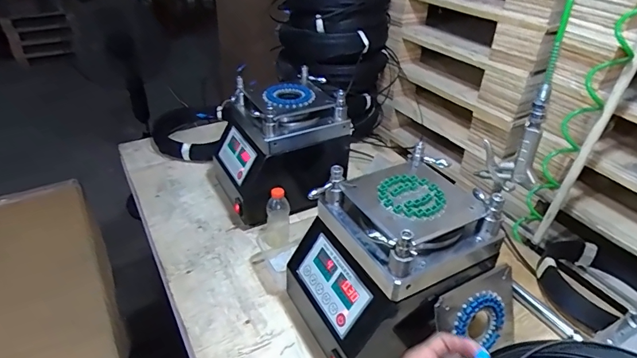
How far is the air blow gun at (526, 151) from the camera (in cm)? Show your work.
Edge pixels: (546, 83), (528, 189)
Real size ≈ 17.0 cm
Apparent size = √((546 − 528)² + (189 − 83)²) = 108 px
Focal length ≈ 410 px
Depth = focal length × real size ÷ apparent size = 410 × 17.0 ÷ 108 = 64.5 cm
